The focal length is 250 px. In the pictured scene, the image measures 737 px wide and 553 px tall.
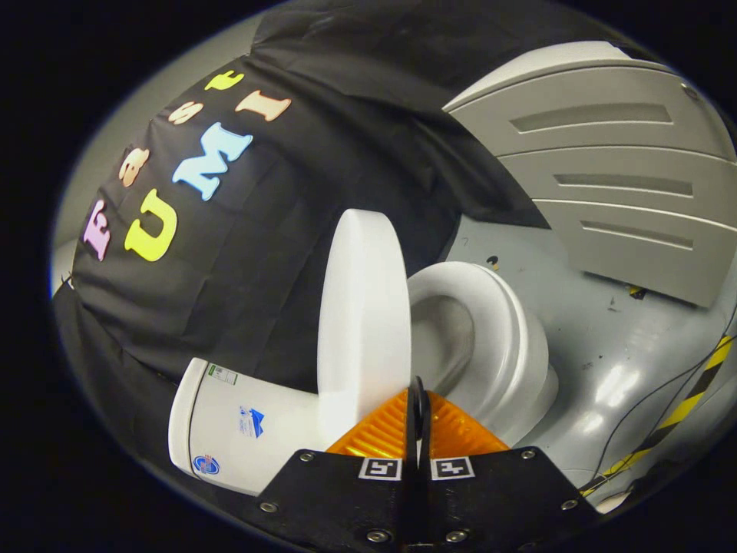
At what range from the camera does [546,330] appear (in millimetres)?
463

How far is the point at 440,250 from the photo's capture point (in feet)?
3.741

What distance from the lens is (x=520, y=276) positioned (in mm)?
619

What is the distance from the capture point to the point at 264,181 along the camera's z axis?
938 mm

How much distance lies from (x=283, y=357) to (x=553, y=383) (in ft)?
3.415

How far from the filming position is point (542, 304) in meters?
0.512

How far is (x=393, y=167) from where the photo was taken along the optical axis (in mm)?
1032

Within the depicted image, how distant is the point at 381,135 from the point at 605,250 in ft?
3.267

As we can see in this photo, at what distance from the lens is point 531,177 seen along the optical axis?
0.280 m

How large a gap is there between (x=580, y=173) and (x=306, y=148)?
1038 millimetres

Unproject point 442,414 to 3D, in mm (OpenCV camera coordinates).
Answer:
(32, 76, 100)

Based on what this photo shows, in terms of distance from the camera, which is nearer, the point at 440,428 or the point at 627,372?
the point at 440,428

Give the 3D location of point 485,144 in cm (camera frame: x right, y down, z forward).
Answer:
(15.0, -21.7, 27.8)

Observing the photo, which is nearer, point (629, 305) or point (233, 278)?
point (629, 305)

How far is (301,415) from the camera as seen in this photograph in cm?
40.9

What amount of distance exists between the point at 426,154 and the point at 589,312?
929 millimetres

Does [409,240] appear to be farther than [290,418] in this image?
Yes
